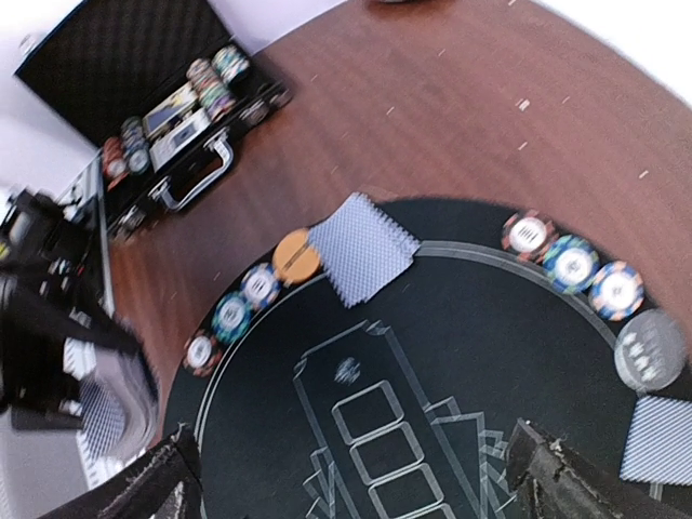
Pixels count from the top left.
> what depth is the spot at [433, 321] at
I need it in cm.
Roughly 27.4cm from the viewpoint.
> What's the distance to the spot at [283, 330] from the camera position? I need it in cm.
Estimated at 30.9cm.
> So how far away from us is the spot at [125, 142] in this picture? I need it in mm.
Estimated at 461mm.
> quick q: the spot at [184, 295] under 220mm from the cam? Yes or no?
no
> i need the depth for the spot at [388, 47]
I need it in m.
I'd say 0.413m.
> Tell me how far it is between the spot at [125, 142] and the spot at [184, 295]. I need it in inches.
It comes to 11.2in.
